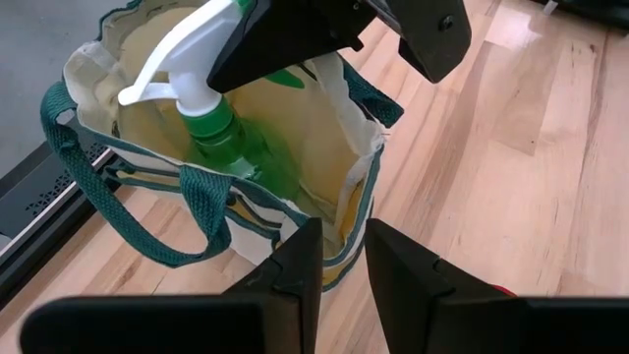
1. Of the two, the spot at (44, 223) and the spot at (383, 251), which one is farther back?
the spot at (44, 223)
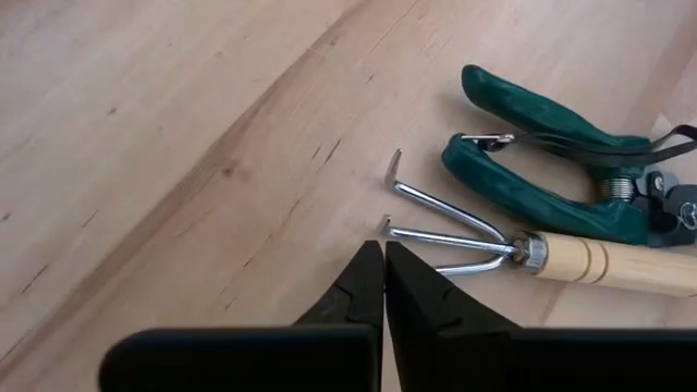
2. Of the two, the green-handled pruning shears at (546, 163) and the wooden-handled mini rake at (512, 253), which one is farther back?
the green-handled pruning shears
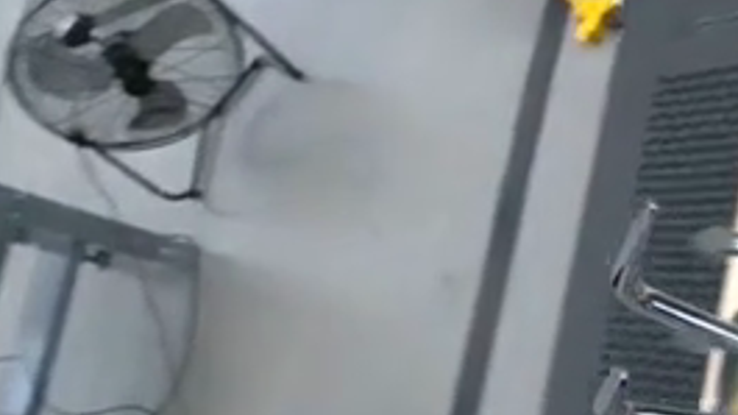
3. Of the two, the spot at (34, 154) and the spot at (132, 369), which one is farther back?
the spot at (34, 154)
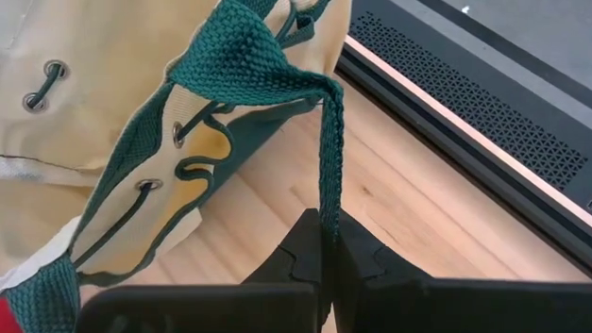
4. Of the two, the spot at (281, 161) and the spot at (367, 290), which one is farther back?
the spot at (281, 161)
